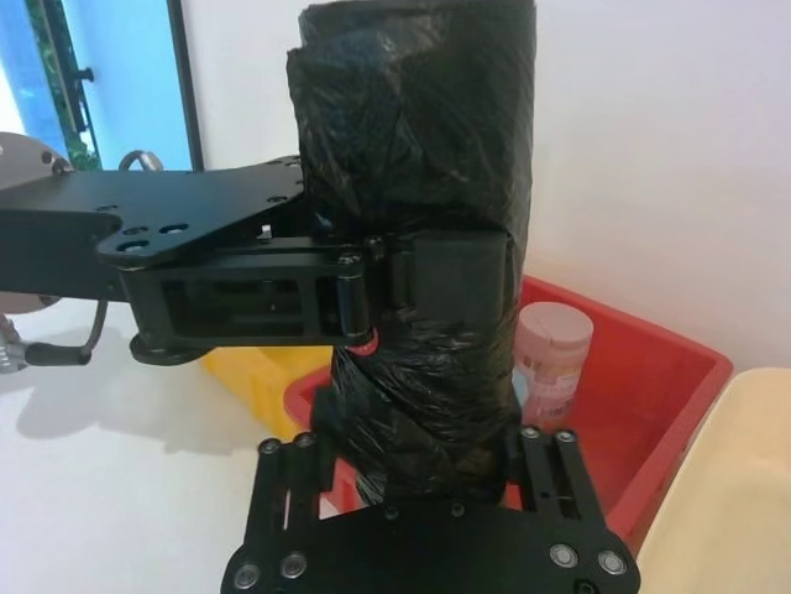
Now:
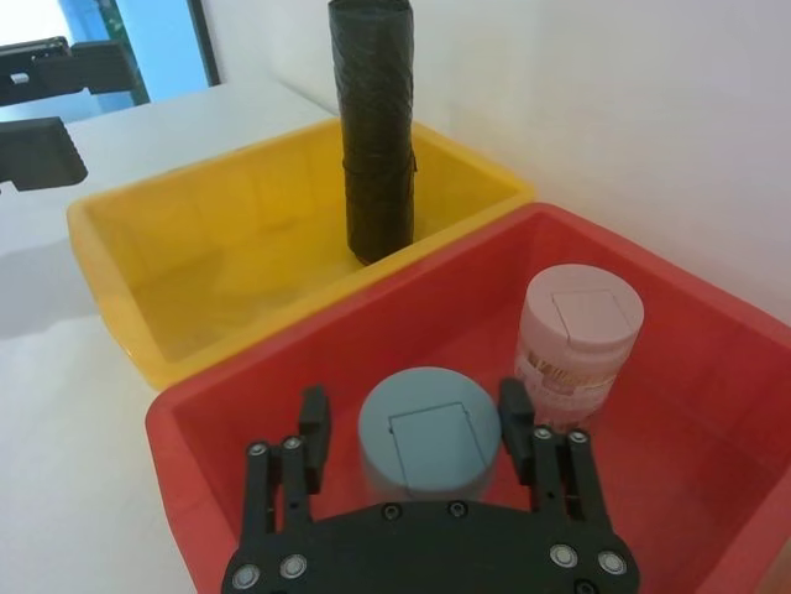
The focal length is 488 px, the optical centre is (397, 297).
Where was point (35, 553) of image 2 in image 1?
[169, 526]
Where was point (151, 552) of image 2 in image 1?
hidden
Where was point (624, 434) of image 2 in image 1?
[588, 423]
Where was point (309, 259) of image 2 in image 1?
hidden
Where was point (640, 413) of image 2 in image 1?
[596, 410]
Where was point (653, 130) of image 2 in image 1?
[578, 226]
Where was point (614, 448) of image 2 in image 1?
[583, 431]
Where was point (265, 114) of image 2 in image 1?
hidden
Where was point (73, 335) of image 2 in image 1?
[152, 380]
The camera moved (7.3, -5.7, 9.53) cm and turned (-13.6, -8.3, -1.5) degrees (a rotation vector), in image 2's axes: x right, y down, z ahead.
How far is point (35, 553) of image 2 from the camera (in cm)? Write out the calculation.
Same point in image 1: (169, 526)
Lens distortion: small
With the camera's turn undone = (169, 526) rotated by (13.6, 8.3, 1.5) degrees = (260, 384)
Shift in x = 260 - 35 = 225 px
Pixels from centre = 260 - 397 = -137 px
Depth = (focal length * move right - pixels from centre * move ahead) / shift = (488 * 7.3 - (-137) * 9.53) / 225 = (3562.4 - (-1305.61)) / 225 = 4868.01 / 225 = 21.6 cm
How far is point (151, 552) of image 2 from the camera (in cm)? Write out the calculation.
Same point in image 1: hidden, so can't triangulate
Depth by eye ≈ 21.3 cm
